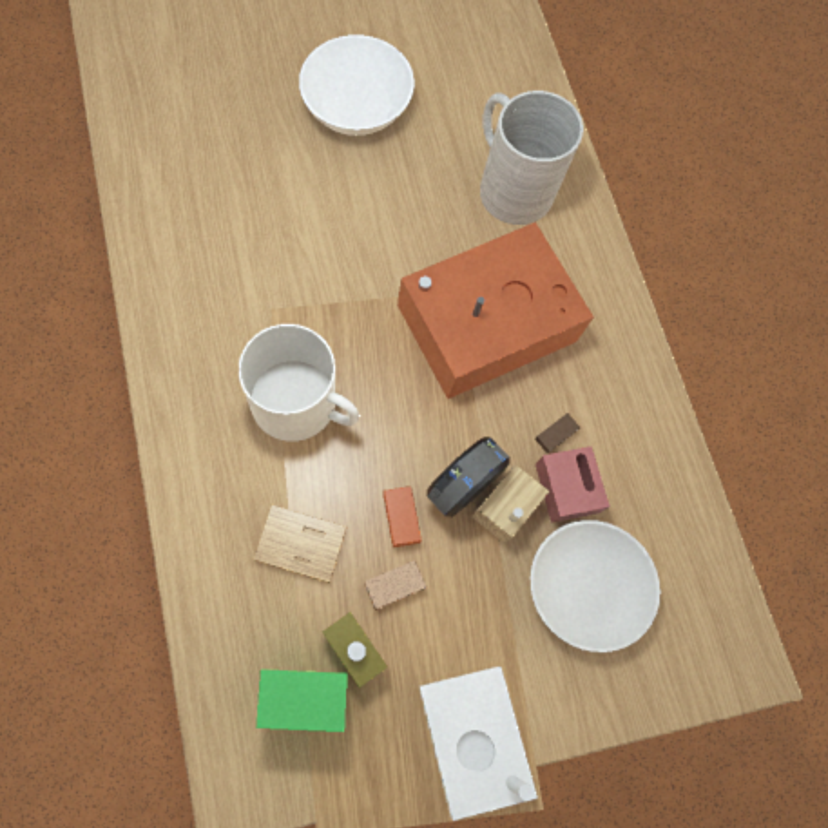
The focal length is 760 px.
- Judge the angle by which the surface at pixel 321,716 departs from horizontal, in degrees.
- 0°.
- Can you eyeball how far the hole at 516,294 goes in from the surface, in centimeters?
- 0.6 cm.
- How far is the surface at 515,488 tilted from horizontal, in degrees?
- 0°.
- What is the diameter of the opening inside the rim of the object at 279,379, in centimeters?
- 8.8 cm.
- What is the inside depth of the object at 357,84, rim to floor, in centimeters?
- 3.7 cm.
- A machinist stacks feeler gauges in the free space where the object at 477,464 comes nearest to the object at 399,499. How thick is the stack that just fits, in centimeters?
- 1.5 cm.
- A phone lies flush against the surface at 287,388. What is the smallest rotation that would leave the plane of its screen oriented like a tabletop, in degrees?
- 0°.
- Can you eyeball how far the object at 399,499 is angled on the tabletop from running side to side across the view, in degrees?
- 79°.
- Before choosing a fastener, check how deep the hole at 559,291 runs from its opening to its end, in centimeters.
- 0.6 cm.
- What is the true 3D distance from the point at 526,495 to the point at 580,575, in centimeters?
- 9.9 cm.
